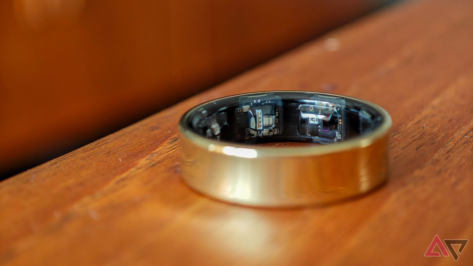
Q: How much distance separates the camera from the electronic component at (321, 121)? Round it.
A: 9 cm.
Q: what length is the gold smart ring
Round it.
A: 2 cm.
